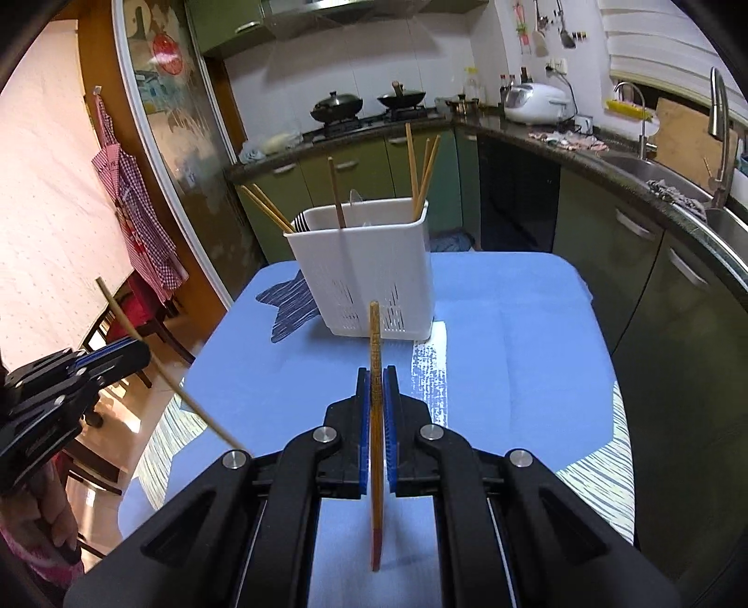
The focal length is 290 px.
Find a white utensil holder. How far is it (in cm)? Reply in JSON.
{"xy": [377, 258], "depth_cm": 27.0}
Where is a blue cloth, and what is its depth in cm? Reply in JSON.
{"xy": [531, 379], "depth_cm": 27.1}
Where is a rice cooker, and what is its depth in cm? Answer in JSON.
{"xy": [533, 102], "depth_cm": 87.4}
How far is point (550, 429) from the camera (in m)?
0.22
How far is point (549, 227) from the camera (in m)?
0.82
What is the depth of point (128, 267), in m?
0.91
